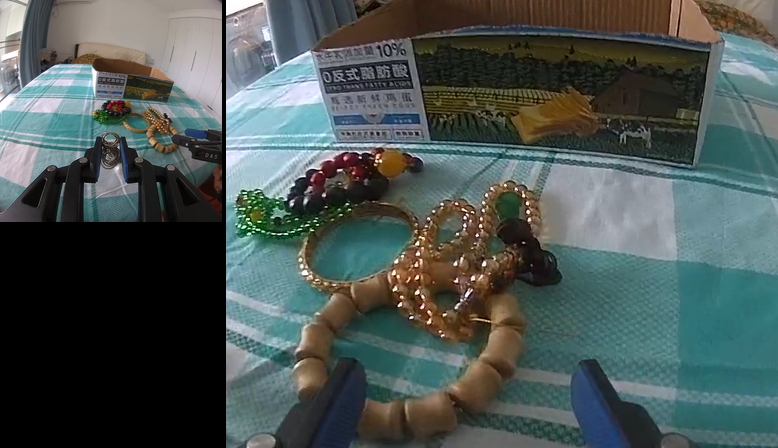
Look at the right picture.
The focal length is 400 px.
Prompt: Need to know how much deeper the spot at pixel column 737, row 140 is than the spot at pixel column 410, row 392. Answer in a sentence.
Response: The depth gap between the spot at pixel column 410, row 392 and the farther spot at pixel column 737, row 140 is 147 mm.

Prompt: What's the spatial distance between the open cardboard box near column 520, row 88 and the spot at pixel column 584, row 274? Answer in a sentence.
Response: The direct distance between the open cardboard box near column 520, row 88 and the spot at pixel column 584, row 274 works out to 128 mm.

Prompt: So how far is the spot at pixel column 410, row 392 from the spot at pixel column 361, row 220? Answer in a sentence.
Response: The direct distance between the spot at pixel column 410, row 392 and the spot at pixel column 361, row 220 works out to 116 mm.

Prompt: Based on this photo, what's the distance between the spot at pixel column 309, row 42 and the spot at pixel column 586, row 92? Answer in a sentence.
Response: The distance of the spot at pixel column 309, row 42 from the spot at pixel column 586, row 92 is about 1840 mm.

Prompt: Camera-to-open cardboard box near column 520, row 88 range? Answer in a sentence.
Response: Seen from the camera, the open cardboard box near column 520, row 88 lies at a depth of 243 mm.

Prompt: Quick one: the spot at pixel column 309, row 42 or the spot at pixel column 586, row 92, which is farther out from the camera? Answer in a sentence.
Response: In this photo, of the spot at pixel column 586, row 92 and the spot at pixel column 309, row 42, the more distant one is the spot at pixel column 309, row 42.

